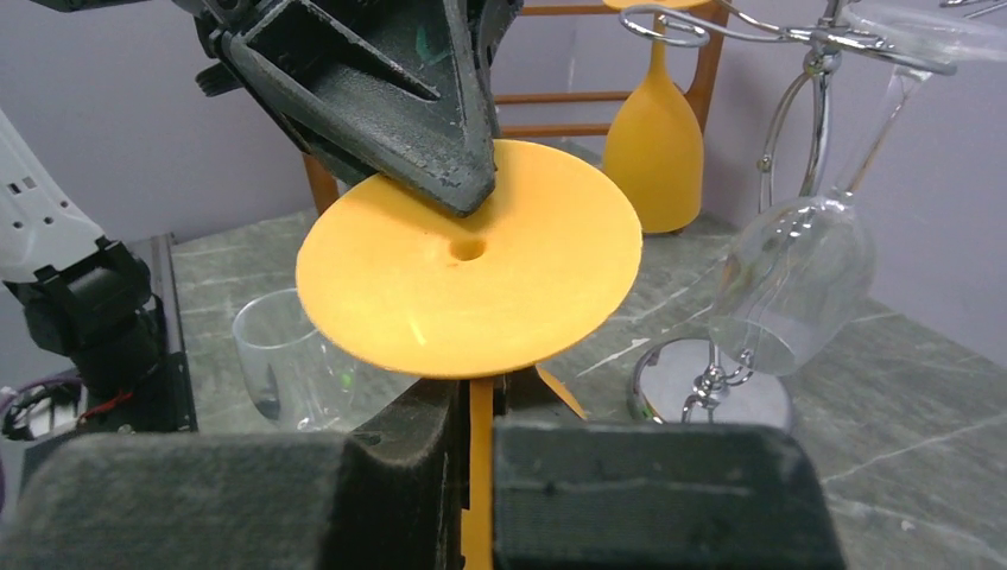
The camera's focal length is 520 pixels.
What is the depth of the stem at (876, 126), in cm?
21.7
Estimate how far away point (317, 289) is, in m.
0.105
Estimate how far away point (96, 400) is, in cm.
47.8
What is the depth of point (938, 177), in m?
0.521
